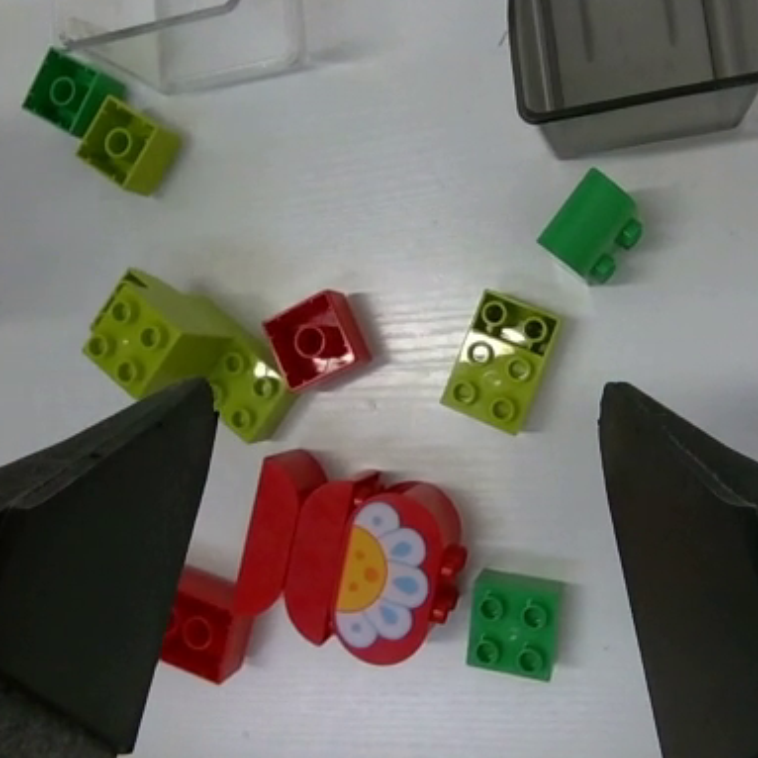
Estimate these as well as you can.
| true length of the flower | 49 mm |
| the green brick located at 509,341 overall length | 47 mm |
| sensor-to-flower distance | 284 mm |
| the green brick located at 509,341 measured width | 31 mm |
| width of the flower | 32 mm |
